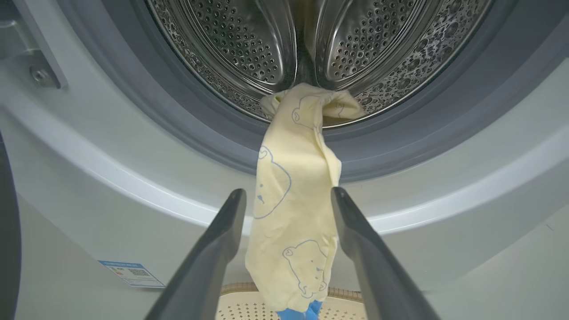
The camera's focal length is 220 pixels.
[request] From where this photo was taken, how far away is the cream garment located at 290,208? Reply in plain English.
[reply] The distance between the lens and the cream garment located at 290,208 is 168mm.
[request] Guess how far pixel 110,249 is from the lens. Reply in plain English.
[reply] The picture puts pixel 110,249 at a depth of 207mm.
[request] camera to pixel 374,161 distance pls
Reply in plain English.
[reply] Pixel 374,161 has a depth from the camera of 167mm.
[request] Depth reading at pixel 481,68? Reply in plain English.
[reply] Along the camera's viewing axis, pixel 481,68 is 138mm out.
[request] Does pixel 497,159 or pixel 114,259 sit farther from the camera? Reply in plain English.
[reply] For pixel 497,159 versus pixel 114,259, the deeper object is pixel 114,259.
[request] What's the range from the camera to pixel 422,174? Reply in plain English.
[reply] From the viewpoint of this photo, pixel 422,174 is 183mm away.
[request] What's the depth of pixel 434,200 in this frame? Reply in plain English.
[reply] In camera coordinates, pixel 434,200 has a depth of 198mm.
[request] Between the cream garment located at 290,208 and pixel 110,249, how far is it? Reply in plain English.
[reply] The 3D distance between pixel 110,249 and the cream garment located at 290,208 comes to 186mm.
